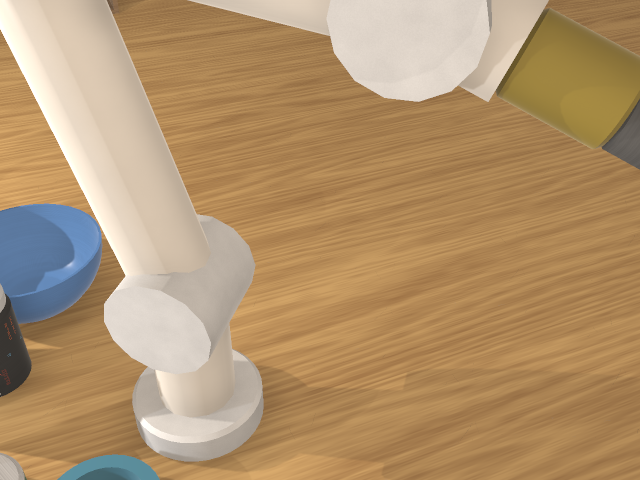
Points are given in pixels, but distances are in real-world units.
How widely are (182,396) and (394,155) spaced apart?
0.592 metres

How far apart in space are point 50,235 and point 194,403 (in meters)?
0.354

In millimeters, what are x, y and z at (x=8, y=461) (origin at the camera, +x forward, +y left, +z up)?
(630, 272, -193)

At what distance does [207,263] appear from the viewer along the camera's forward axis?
1.950 feet

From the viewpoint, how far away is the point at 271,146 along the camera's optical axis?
1.143m

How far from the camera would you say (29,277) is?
0.877m

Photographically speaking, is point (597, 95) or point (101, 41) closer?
point (597, 95)

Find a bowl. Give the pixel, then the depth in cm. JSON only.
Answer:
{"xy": [47, 258], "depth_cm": 89.0}

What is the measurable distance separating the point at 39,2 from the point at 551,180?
2.621 ft

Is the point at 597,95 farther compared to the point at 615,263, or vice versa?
the point at 615,263

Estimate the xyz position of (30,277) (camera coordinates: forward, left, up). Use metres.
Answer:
(0.877, 0.352, -0.046)

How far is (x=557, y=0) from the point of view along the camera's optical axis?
169.4 centimetres

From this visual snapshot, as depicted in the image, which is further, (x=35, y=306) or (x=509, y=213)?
(x=509, y=213)

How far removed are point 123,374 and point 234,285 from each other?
22.1 cm

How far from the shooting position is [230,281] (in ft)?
1.993

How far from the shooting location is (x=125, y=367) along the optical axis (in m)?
0.766

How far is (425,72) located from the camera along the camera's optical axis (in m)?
0.430

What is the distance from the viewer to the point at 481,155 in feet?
3.676
